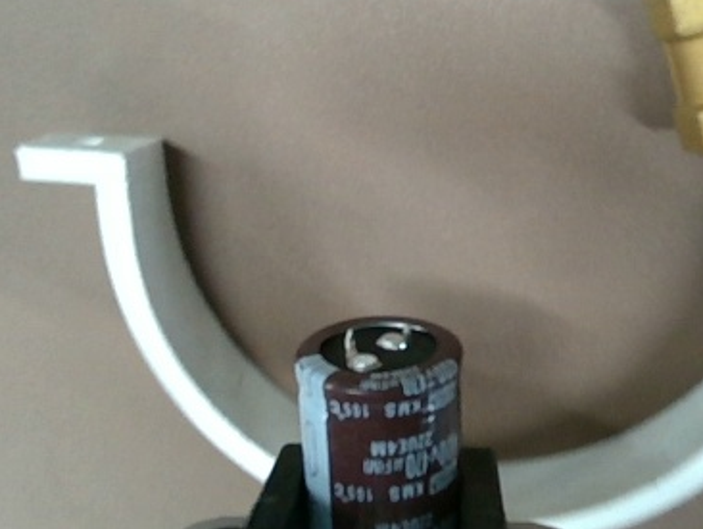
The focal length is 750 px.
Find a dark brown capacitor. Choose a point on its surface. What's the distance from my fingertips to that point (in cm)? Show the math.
Where the fingertips would meet: pixel (385, 515), depth ≈ 16.4 cm
Dark brown capacitor: pixel (379, 458), depth ≈ 12.9 cm
Forward = object depth − fingertip depth = 12.9 − 16.4 = -3.5 cm
Right of the fingertips ≈ 0.1 cm
Down from the fingertips ≈ -2.3 cm
Distance = √(forward² + right² + down²) = √((-3.5)² + 0.1² + (-2.3)²) = 4.2 cm
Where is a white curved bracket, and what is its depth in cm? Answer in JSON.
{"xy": [179, 343], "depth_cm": 17.7}
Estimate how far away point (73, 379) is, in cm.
21.0
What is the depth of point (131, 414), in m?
0.211
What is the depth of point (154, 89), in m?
0.181
